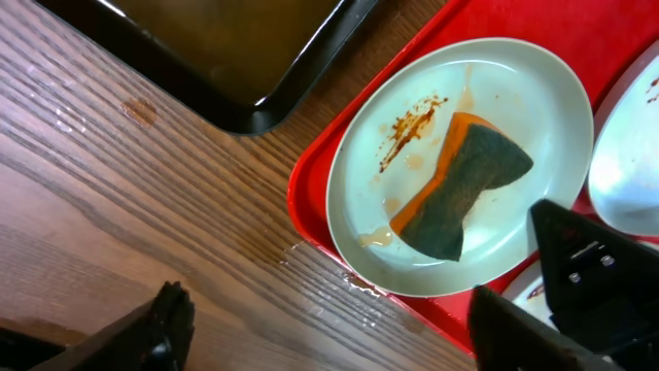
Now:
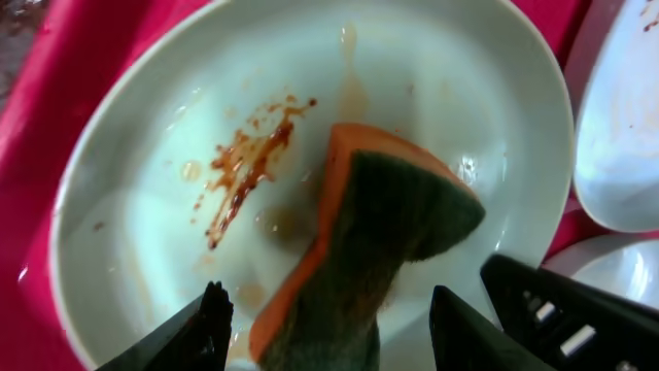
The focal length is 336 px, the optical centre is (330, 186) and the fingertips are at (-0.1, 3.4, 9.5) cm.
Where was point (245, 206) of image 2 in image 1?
[402, 151]
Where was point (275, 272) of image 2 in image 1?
[409, 192]
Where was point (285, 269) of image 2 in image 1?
[416, 191]
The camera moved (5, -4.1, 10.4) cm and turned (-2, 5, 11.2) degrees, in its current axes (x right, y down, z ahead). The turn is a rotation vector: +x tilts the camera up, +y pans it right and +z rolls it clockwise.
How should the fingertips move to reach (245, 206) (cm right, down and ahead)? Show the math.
Same point in image 1: (402, 151)
Lens distortion: small
With the camera's turn undone = (402, 151) rotated by (2, -5, -11.2) degrees = (363, 129)
Disparity in x = 363 − 245 = 118 px
Pixels from centre = 363 − 330 = 33 px
Depth = (focal length × move right − pixels from centre × move ahead) / disparity = (336 × 5 − 33 × 10.4) / 118 = (1680 − 343.2) / 118 = 1336.8 / 118 = 11.3 cm
Right of the camera = (x − centre x) × depth / focal length = (245 − 330) × 11.3 / 336 = -2.9 cm
Down from the camera = (y − centre y) × depth / focal length = (206 − 186) × 11.3 / 336 = 0.7 cm
From the fingertips = (right, down, depth) − fingertips = (-2.9, 0.7, 11.3) − (-0.1, 3.4, 9.5) = (-2.8, -2.7, 1.8) cm
Between the fingers? no
